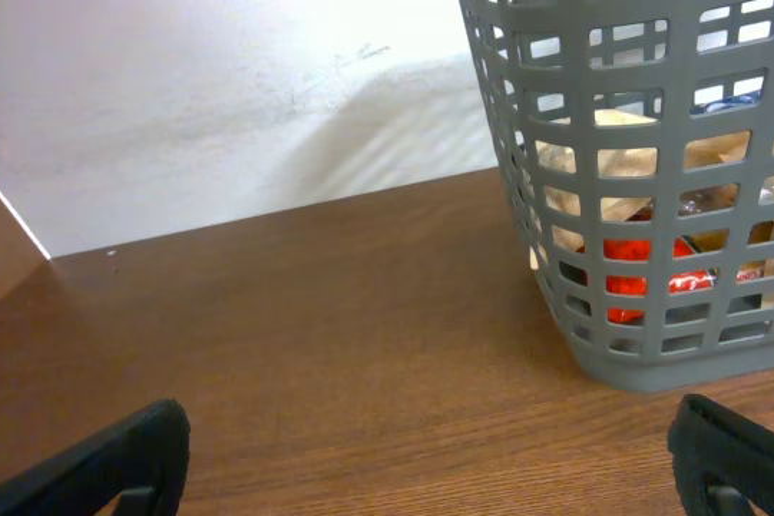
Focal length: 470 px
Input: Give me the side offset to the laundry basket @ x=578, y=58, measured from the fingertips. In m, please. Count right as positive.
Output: 0.049
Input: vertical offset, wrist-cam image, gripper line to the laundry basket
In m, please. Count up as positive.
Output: 0.064
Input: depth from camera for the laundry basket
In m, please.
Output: 0.168
